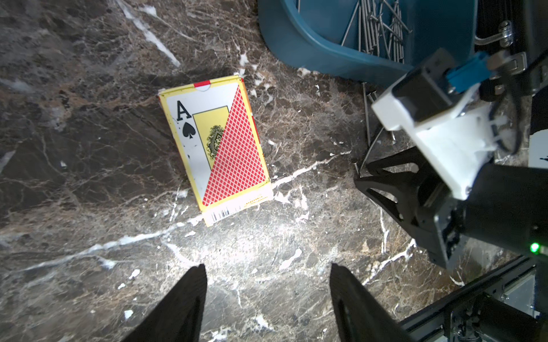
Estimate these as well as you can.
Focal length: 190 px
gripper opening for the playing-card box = 6 cm
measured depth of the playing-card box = 15 cm
